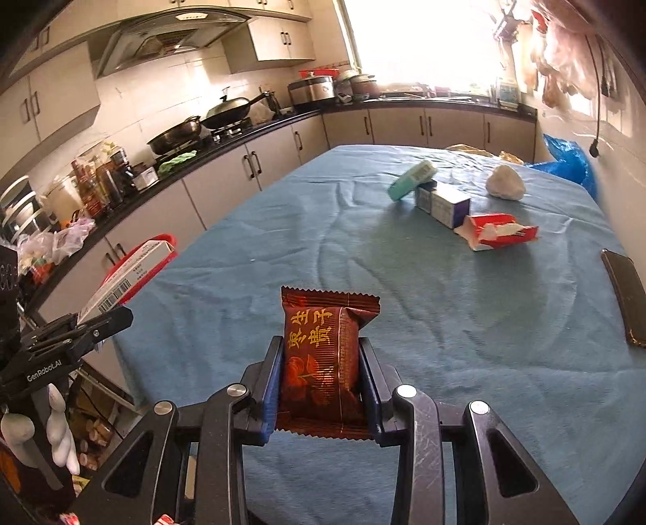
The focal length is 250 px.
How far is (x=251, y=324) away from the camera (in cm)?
22.4

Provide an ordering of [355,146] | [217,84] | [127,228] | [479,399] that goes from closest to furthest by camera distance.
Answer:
[479,399] < [355,146] < [127,228] < [217,84]

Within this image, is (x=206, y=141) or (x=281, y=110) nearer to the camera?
(x=206, y=141)

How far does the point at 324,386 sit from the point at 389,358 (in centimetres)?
10.1

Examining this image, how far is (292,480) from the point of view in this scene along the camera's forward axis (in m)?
0.117

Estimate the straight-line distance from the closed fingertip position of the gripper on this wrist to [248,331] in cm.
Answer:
11.1

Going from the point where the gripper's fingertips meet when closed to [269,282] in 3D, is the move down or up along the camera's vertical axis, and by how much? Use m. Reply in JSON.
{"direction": "up", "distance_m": 0.032}

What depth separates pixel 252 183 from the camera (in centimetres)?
118.2

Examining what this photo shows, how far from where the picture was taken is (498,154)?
41.56 inches

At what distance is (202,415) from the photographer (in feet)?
0.215

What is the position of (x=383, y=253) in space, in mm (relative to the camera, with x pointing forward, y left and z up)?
(261, -72, 27)

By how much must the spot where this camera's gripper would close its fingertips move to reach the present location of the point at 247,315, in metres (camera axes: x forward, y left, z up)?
(0.104, 0.070, 0.000)

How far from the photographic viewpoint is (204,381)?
0.183 metres

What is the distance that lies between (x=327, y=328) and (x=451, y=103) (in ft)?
5.267

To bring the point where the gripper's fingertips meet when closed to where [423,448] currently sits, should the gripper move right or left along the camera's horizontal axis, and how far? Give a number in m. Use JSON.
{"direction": "right", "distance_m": 0.027}

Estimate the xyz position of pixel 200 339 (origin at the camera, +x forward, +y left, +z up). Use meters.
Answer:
(0.221, 0.117, -0.060)

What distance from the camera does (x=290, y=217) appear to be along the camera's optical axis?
0.365 metres

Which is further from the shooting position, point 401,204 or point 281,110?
point 281,110

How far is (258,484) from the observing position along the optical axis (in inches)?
4.56

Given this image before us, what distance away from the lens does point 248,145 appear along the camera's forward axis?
42.48 inches

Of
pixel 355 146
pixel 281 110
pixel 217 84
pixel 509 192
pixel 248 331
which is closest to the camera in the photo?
pixel 248 331

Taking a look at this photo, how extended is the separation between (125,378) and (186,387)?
9.8cm

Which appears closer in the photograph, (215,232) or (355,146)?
(215,232)

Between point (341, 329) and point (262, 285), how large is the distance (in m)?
0.177

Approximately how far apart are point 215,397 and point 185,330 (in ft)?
0.650

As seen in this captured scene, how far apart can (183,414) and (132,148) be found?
5.092 ft

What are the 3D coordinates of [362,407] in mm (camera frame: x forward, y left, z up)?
(83, -17, -49)
